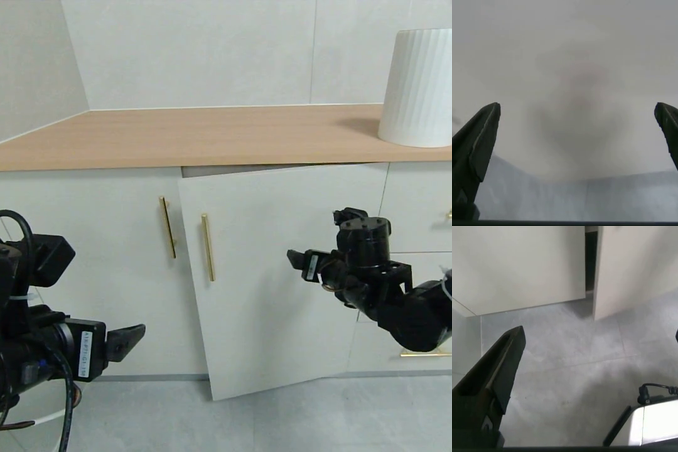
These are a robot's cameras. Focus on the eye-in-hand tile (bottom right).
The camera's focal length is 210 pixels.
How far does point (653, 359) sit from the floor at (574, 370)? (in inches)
It comes to 12.7 inches.

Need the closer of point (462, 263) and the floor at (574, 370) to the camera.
Point (462, 263) is in front.

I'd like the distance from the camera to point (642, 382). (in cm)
Looks like 77.3 centimeters.

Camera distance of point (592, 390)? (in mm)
The depth is 790 millimeters.

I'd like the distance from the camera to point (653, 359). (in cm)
I'd say 79.2 centimeters.

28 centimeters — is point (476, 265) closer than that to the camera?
Nope

